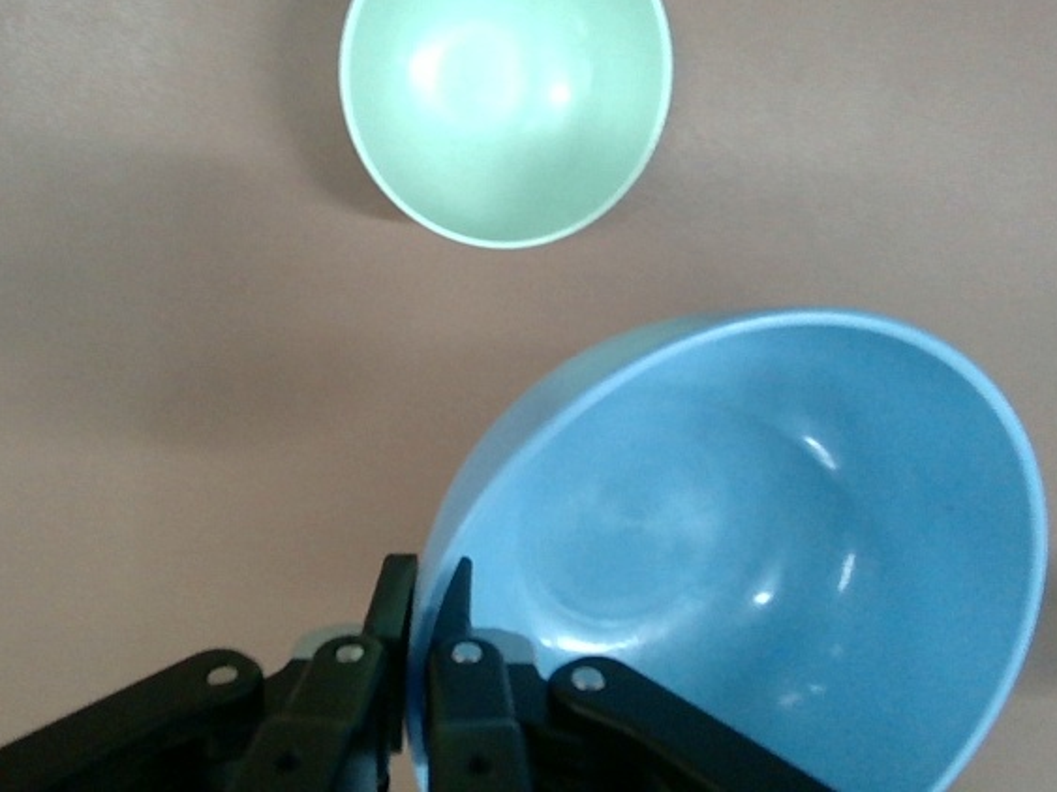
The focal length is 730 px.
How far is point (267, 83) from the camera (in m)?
0.320
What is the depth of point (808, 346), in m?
0.159
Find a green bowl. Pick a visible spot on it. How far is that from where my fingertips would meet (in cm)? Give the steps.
Where the fingertips would meet: pixel (425, 624), depth ≈ 16.4 cm
Green bowl: pixel (509, 68), depth ≈ 33.3 cm
Forward = object depth − fingertip depth = 33.3 − 16.4 = 16.9 cm
Right of the fingertips ≈ 2.8 cm
Down from the fingertips ≈ -19.1 cm
Distance = √(forward² + right² + down²) = √(16.9² + 2.8² + (-19.1)²) = 25.7 cm
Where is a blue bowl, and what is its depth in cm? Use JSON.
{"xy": [780, 511], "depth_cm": 18.8}
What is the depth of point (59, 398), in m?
0.346
